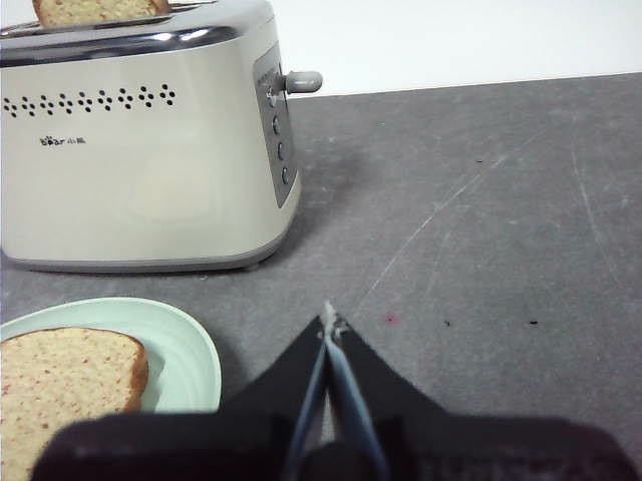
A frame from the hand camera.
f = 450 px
Could you estimate how far the surface at [84, 442] is from the camera? I need it in cm.
=> 5.3
The surface at [173, 391] — depth? I need it in cm.
=> 27.0
Is the surface at [500, 61] further away from the camera than the surface at [279, 161]?
=> Yes
What's the depth of the surface at [381, 370] in this frame? I need it in cm.
=> 9.6
Guess how far the surface at [85, 372] is from the lens. I need it in cm.
=> 26.3
